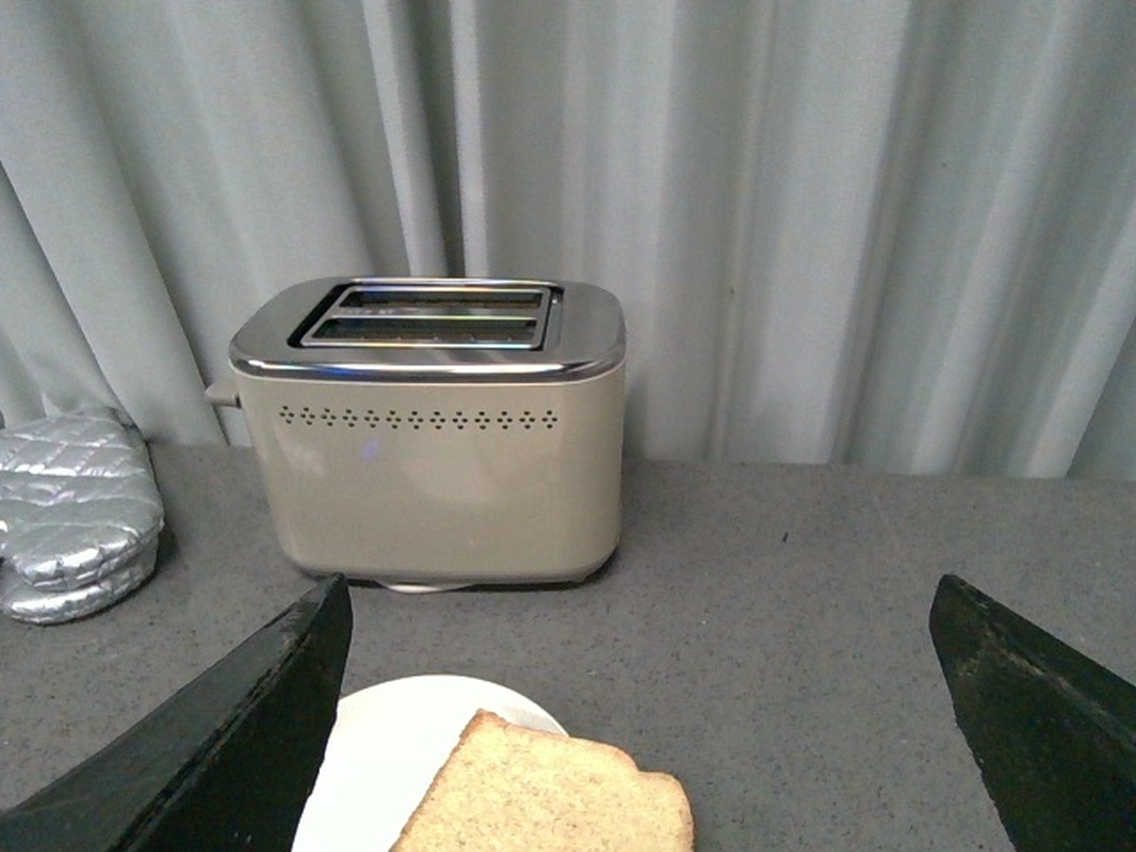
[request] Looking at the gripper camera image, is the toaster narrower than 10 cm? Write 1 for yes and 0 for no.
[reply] 0
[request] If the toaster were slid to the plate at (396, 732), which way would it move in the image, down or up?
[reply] down
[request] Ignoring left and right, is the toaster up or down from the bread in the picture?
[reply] up
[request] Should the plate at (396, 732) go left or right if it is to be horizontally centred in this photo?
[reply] right
